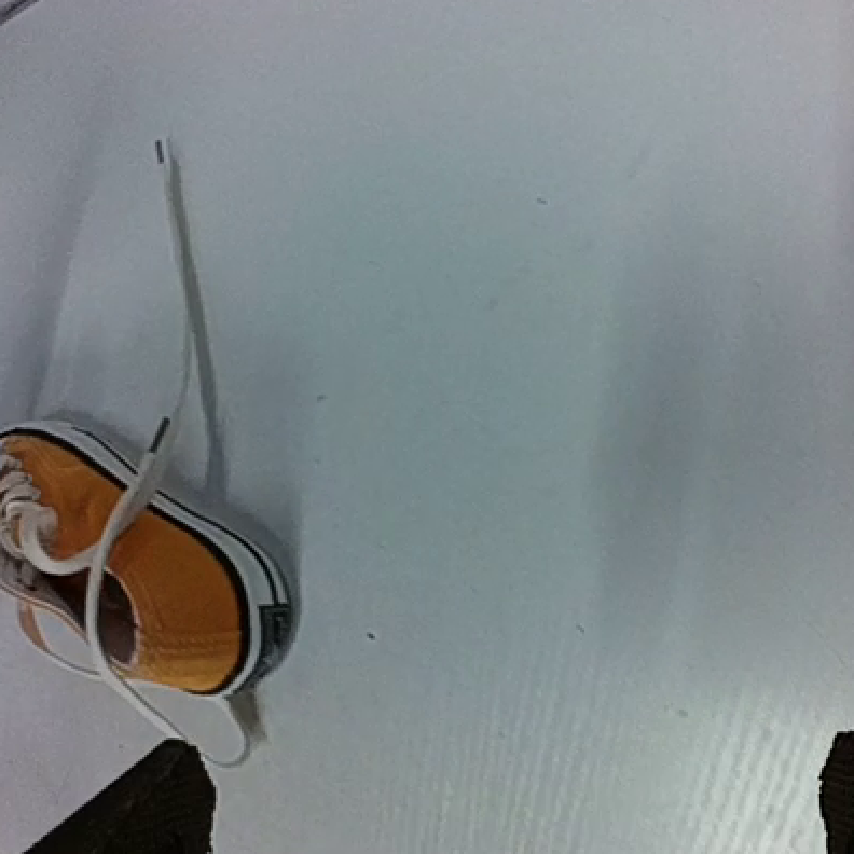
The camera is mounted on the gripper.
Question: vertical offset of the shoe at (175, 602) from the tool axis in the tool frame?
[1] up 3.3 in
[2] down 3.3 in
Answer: [2]

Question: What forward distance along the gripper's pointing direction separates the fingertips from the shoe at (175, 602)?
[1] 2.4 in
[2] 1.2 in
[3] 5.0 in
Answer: [3]

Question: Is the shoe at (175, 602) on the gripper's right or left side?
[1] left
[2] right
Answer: [1]

